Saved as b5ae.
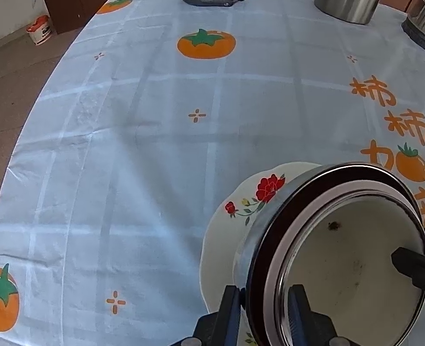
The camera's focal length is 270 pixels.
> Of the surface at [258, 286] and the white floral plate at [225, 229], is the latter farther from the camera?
yes
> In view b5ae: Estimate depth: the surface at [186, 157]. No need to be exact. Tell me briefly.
About 28 centimetres.
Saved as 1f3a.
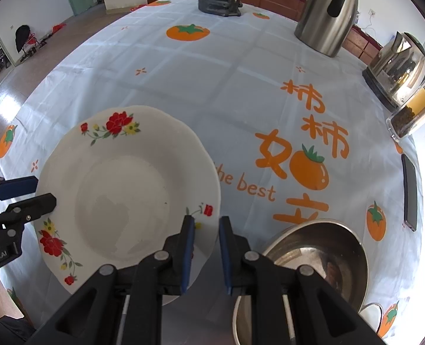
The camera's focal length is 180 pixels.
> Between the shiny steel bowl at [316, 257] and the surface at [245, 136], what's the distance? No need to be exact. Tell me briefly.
I'd say 14 centimetres.
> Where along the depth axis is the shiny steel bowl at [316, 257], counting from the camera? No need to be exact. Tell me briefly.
About 12 centimetres.
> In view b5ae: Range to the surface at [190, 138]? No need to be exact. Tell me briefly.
29 centimetres, roughly.
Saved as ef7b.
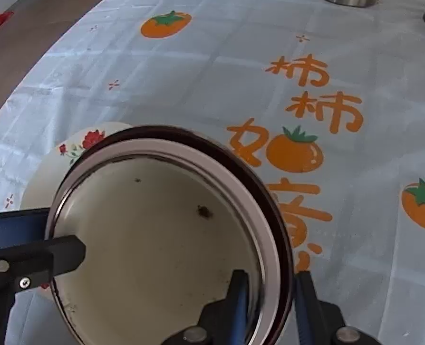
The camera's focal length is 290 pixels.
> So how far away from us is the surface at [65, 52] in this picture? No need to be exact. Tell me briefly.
The surface at [65, 52] sits about 50 centimetres away.
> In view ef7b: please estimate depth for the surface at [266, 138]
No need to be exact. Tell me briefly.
Looks like 30 centimetres.
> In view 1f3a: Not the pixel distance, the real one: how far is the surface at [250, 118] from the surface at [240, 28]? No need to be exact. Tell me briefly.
My estimate is 28 centimetres.
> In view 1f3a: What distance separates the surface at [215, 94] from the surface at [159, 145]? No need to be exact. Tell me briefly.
They're about 12 centimetres apart.
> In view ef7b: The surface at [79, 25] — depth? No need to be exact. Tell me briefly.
I'd estimate 55 centimetres.
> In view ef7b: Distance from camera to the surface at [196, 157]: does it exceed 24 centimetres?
no
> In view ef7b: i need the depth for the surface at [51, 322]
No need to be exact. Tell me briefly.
That's 24 centimetres.
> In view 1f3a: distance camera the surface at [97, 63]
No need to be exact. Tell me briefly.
I'd say 24 centimetres.
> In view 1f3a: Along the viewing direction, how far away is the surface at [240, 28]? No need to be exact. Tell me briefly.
That's 31 centimetres.
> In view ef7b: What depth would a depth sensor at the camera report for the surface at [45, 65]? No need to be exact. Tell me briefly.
Close to 49 centimetres.
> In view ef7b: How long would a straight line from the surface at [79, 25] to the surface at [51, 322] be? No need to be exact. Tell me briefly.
My estimate is 59 centimetres.
